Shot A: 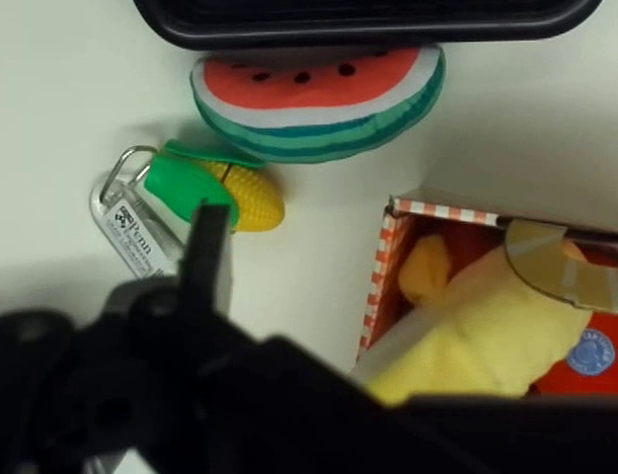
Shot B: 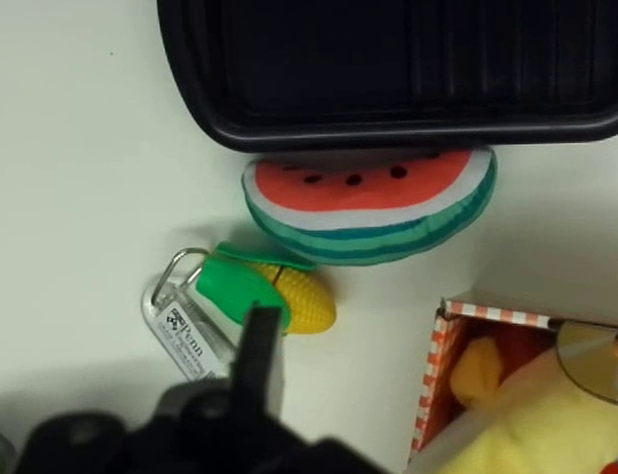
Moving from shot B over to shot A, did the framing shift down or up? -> down
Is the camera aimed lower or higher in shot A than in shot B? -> lower
